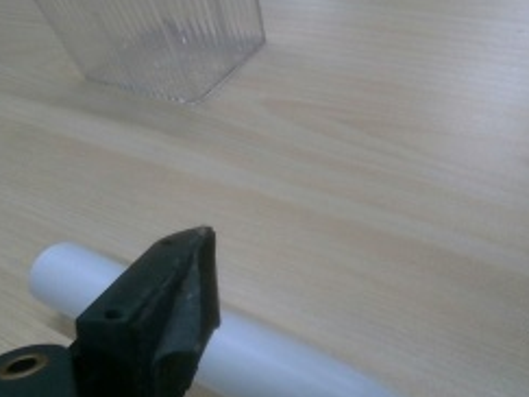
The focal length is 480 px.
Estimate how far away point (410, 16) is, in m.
0.316
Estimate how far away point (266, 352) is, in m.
0.149
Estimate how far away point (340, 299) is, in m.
0.182
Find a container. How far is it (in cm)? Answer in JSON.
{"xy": [149, 27], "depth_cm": 24.0}
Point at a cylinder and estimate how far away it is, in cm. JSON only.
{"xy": [288, 382], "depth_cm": 14.3}
